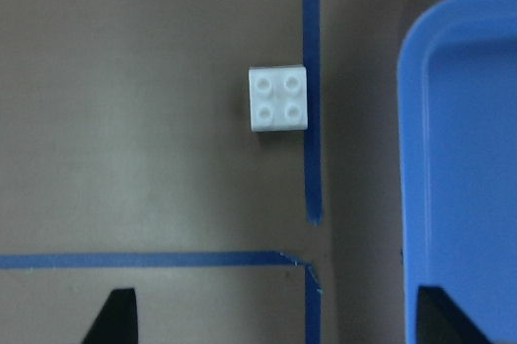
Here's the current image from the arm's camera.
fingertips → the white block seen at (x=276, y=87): 128 mm
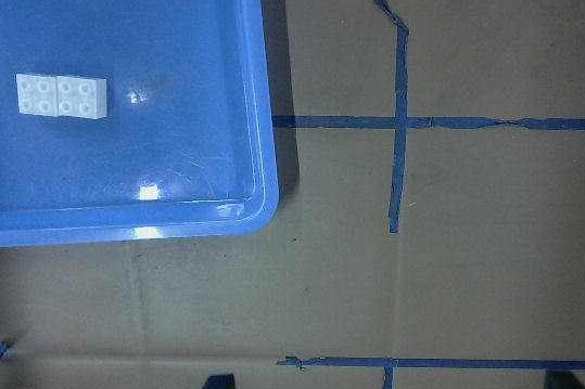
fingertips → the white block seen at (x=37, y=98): 397 mm
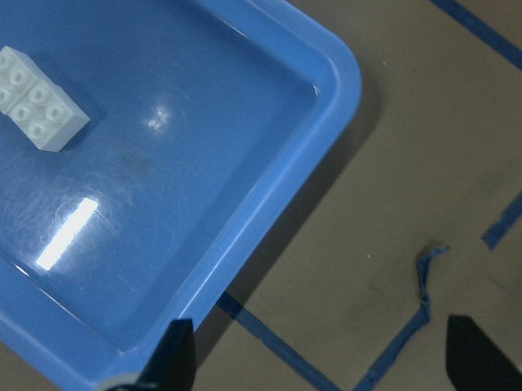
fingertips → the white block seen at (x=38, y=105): 221 mm
